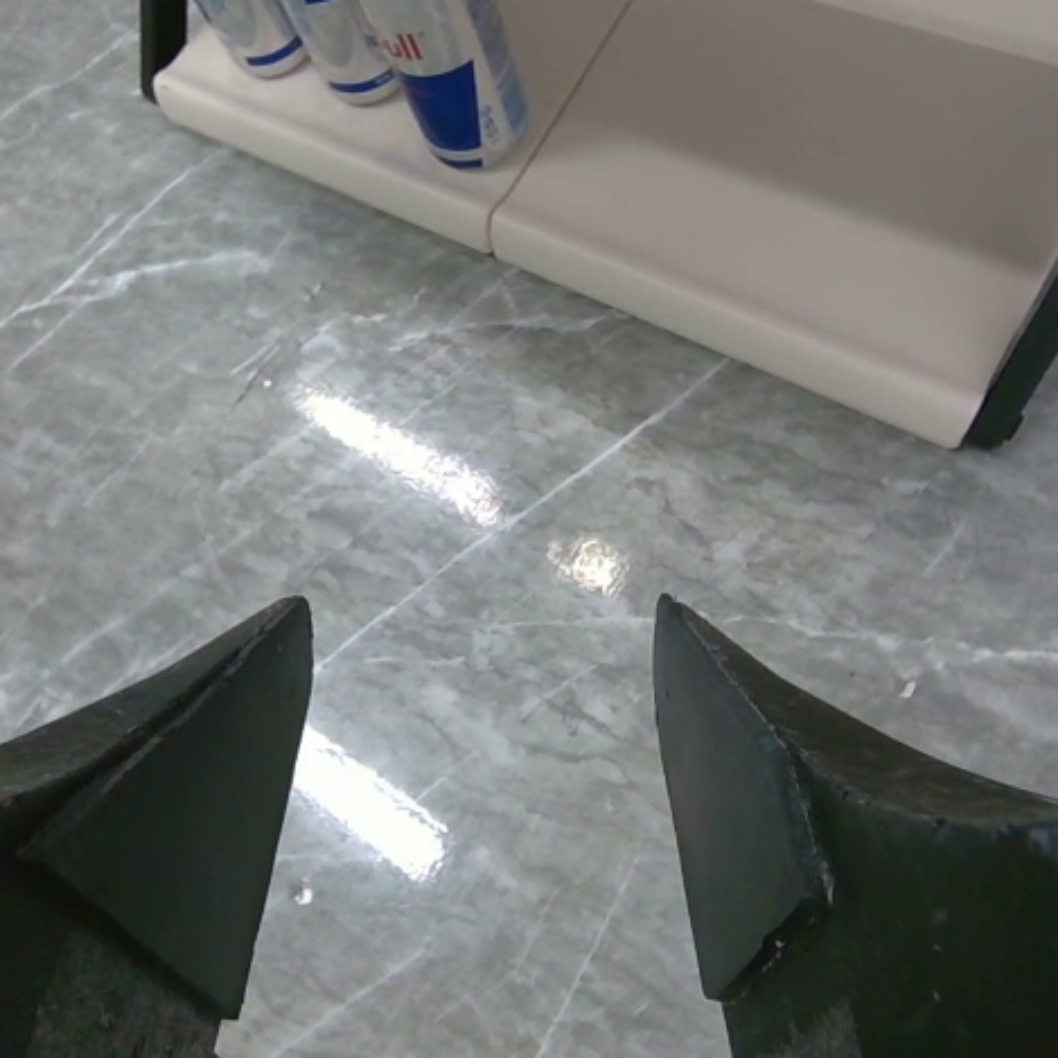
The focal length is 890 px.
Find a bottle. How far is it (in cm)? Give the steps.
Position in the image: (438, 21)
Edge pixels: (403, 78), (503, 32)
Apparent size = sqrt((503 - 403)^2 + (78 - 32)^2) = 110 px
Physical size ≈ 4.7 cm
Distance from the camera = focal length * physical size / apparent size = 890 * 4.7 / 110 = 38.0 cm
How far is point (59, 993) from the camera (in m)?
0.07
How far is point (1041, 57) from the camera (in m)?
0.18
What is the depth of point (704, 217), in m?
0.40
